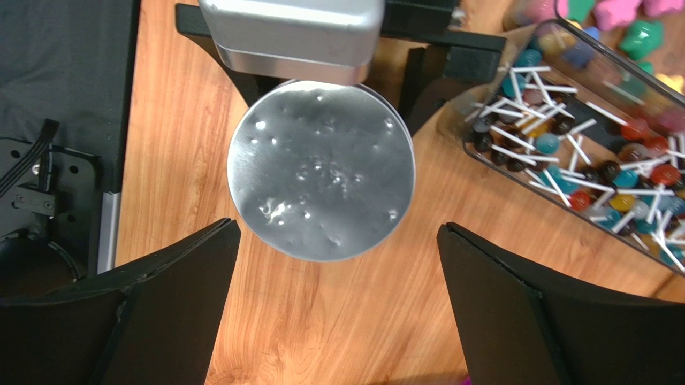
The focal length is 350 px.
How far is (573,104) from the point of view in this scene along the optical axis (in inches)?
9.35

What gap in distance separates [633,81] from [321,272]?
9.33 inches

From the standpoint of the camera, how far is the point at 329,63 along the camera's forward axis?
0.284ft

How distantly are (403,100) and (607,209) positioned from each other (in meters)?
0.175

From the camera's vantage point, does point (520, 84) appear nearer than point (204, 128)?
Yes

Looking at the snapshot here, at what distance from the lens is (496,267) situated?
3.74 inches

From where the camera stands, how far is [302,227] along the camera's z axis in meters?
0.159

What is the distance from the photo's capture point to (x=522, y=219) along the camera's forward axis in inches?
10.60

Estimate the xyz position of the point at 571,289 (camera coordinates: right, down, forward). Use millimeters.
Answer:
(52, 22, 77)

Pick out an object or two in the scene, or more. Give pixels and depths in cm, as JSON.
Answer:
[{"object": "lid", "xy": [321, 168], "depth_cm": 15.3}]

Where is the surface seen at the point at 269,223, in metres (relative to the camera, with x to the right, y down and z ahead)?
(-0.032, 0.015, 0.159)

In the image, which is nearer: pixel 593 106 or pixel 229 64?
pixel 229 64

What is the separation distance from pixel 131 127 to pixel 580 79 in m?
0.312

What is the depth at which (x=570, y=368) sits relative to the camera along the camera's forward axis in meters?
0.066

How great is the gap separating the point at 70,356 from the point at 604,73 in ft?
0.855

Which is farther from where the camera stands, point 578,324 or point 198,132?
point 198,132

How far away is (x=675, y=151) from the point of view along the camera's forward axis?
236mm

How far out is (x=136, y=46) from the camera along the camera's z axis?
0.766 feet
